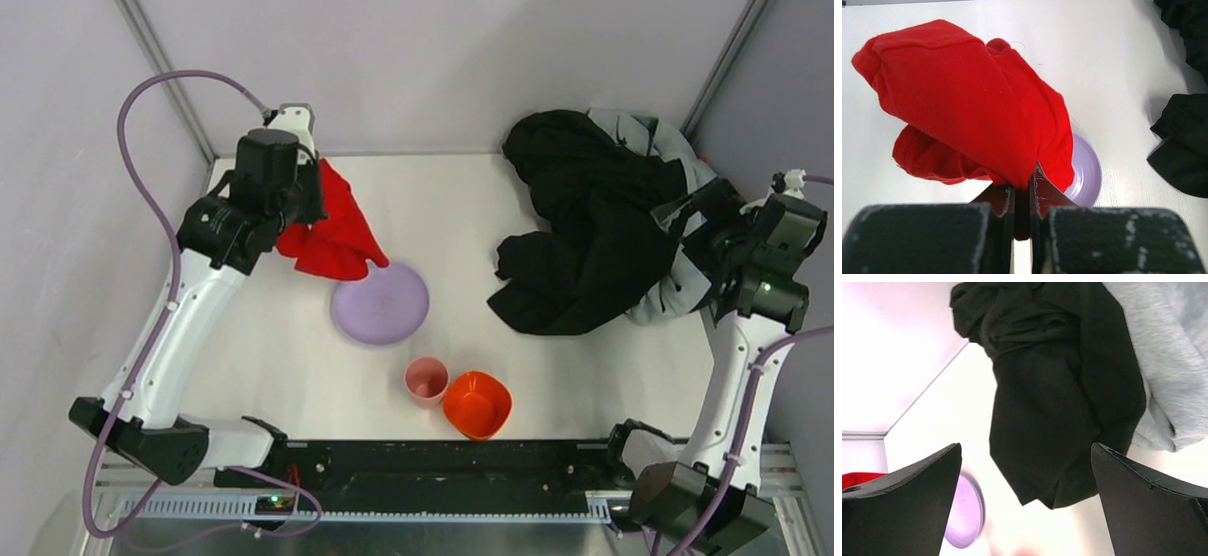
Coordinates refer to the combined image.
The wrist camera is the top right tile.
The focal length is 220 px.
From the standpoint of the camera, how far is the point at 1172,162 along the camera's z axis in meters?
0.483

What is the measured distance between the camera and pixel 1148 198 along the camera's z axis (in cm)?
48.2

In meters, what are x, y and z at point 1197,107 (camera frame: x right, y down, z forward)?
(0.325, -0.060, 0.421)

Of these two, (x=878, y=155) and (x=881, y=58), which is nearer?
(x=881, y=58)

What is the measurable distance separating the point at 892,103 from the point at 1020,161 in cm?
6.6

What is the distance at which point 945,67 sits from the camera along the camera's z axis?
0.109 metres

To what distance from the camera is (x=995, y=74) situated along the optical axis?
0.387 feet

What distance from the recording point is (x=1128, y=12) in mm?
551

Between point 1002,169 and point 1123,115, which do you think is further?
point 1123,115

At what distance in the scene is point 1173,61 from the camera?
53.3 centimetres

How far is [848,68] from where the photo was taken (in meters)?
0.492

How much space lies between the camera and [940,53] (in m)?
0.113

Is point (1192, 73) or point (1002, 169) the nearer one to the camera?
point (1002, 169)

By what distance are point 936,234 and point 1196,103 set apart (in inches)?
20.78

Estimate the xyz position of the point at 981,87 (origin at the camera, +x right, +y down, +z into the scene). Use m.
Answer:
(-0.023, -0.026, 0.111)

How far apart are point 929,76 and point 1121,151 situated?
469 mm

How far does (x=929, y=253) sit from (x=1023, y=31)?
0.568 m
